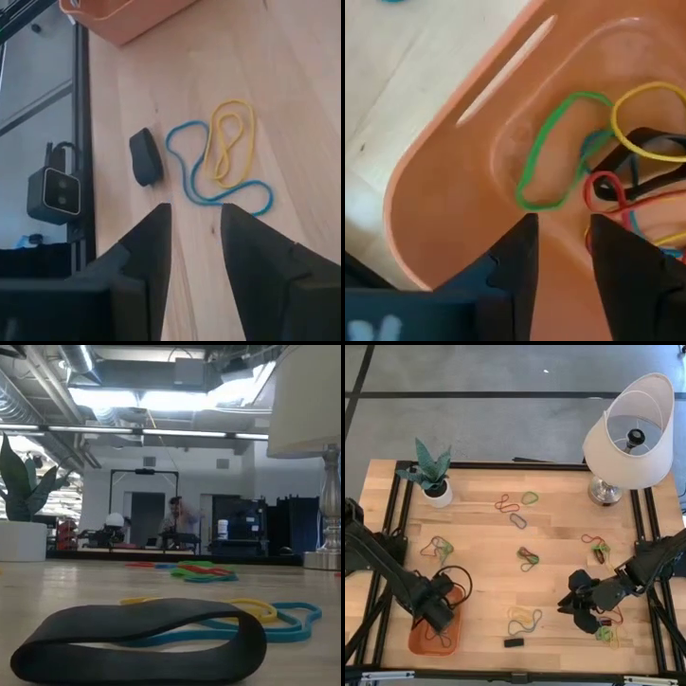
Q1. Any idea how far the surface at (436, 261) is from the surface at (405, 105)?
1: 0.174 meters
2: 0.096 meters
3: 0.315 meters
A1. 2

Q2. How far away does the surface at (549, 172) sit from the point where this was shot?
1: 0.281 meters
2: 0.458 meters
3: 0.106 meters
4: 0.172 meters
A2. 4

Q3. What margin of depth does the orange bin seen at (449, 180) have over the surface at (636, 319)?
1: 0.152 meters
2: 0.069 meters
3: 0.333 meters
A3. 2

